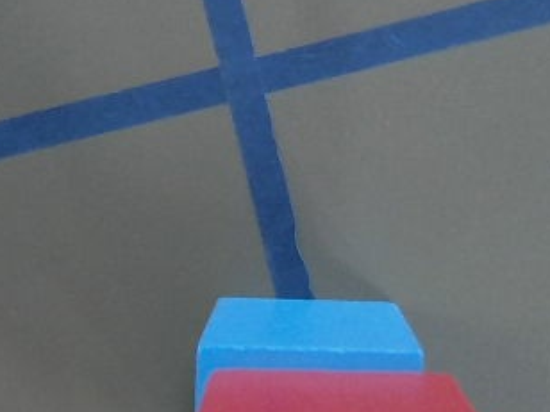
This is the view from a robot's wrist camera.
[request] Estimate the camera's range to the spot at column 479, row 318. [m] A rough figure will do. Digits only.
[reply] 0.22
[request] Give me the range from the camera to the spot at column 518, row 370. [m] A rough figure will do. Digits only.
[reply] 0.22
[request] Tell me the distance from the viewpoint to the spot at column 152, row 289. [m] A rough figure will do. Digits only.
[reply] 0.23
[request] If you stretched a string from the spot at column 152, row 289 straight to the spot at column 88, row 209, how long would it be? [m] A rough figure will do. Digits only.
[reply] 0.03
[request] how far is the spot at column 518, row 370 from the spot at column 22, row 361 in real life
[m] A rough figure will do. Digits only.
[reply] 0.14
[request] If you measured straight from the spot at column 479, row 318 to the spot at column 290, row 15 with a ruler, what would you get? [m] A rough figure will do. Digits only.
[reply] 0.10
[request] I'd like the distance from the camera to the spot at column 22, row 361. [m] A rough figure will do. Digits only.
[reply] 0.23
[request] What distance separates the spot at column 290, row 15 from the camera? [m] A rough figure will do. Digits only.
[reply] 0.22
